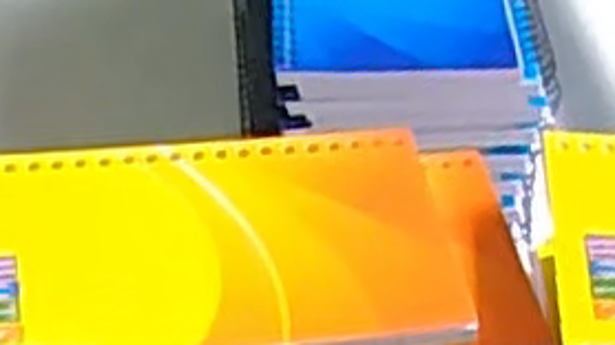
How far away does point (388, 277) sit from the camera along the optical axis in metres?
0.365

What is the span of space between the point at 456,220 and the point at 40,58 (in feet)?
1.070

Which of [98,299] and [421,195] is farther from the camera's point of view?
[421,195]

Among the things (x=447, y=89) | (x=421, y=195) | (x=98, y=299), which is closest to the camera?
(x=98, y=299)

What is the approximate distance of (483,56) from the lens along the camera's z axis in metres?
0.469

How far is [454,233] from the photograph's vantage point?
381 millimetres

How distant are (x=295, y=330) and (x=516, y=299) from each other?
0.061 m

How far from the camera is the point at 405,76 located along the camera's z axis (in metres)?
0.464

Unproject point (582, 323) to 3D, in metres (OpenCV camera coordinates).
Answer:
(0.066, 0.036, 0.338)

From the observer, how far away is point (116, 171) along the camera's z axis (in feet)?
1.285

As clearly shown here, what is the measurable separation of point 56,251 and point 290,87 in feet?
0.422

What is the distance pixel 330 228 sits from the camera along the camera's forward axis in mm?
376

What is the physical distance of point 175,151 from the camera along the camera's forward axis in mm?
401

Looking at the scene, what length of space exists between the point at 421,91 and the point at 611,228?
0.380 feet

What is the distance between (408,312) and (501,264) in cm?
3.6

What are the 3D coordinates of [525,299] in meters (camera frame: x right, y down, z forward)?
(0.057, 0.033, 0.371)

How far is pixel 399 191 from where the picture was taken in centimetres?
39.1

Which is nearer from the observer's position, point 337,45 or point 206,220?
point 206,220

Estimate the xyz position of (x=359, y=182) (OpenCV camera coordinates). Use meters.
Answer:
(0.014, 0.003, 0.391)

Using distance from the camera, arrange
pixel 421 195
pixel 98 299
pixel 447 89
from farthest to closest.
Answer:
pixel 447 89
pixel 421 195
pixel 98 299

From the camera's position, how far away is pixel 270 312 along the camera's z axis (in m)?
0.354

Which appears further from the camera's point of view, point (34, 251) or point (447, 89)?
point (447, 89)

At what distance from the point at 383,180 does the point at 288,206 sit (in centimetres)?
3.0
